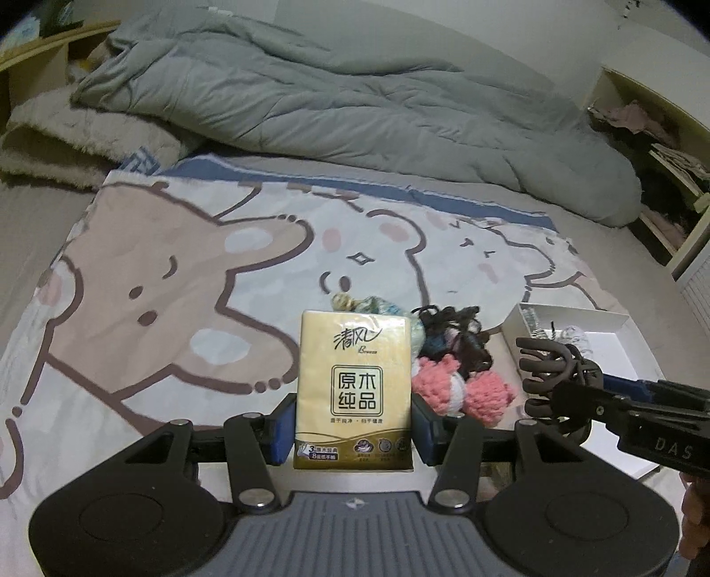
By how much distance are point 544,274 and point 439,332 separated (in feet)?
1.166

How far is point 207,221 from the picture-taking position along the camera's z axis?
16.86 inches

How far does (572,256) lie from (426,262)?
40.9 centimetres

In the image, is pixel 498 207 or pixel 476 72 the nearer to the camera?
pixel 498 207

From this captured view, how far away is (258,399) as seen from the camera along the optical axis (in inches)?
11.56

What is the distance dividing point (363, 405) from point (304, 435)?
2.8 cm

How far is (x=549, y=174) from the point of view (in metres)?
0.791

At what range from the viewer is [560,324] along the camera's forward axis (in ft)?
1.472

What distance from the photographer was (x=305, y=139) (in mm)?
600

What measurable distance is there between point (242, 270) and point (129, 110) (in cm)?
42.7

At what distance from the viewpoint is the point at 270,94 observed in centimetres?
53.9

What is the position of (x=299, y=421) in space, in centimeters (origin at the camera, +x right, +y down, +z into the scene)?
(-2.3, 4.0, 13.2)

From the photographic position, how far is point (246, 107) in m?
0.514

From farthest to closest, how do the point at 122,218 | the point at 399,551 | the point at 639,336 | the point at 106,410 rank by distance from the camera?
the point at 639,336, the point at 122,218, the point at 106,410, the point at 399,551

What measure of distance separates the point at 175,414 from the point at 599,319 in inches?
24.82

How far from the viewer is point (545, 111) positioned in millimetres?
884

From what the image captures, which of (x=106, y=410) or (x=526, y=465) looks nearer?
(x=526, y=465)

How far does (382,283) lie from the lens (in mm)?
428

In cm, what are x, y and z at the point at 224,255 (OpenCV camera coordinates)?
(-16.8, -9.0, 39.8)

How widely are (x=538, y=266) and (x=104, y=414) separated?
0.703 metres

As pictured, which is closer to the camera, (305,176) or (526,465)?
(526,465)

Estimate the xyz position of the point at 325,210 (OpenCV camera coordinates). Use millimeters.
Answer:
(-45, -177, 486)

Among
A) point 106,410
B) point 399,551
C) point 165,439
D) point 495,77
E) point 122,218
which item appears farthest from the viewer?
point 495,77
